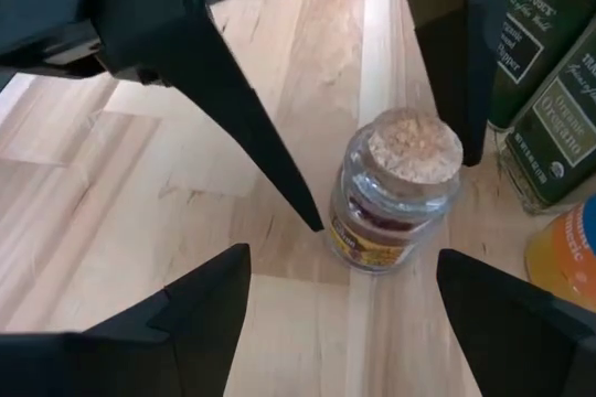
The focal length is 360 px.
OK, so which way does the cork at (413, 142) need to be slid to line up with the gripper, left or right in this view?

left

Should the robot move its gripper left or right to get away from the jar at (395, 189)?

left

